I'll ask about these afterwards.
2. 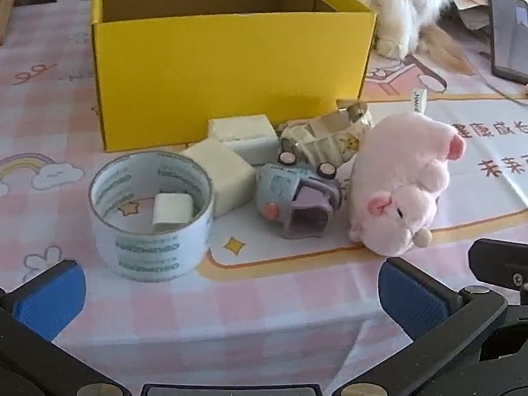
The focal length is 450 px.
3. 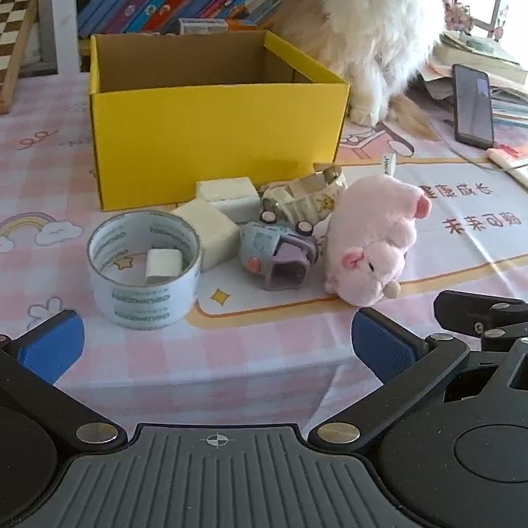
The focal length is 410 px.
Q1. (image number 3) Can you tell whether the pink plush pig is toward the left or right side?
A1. Right

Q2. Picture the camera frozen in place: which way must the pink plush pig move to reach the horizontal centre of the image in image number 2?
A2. Left

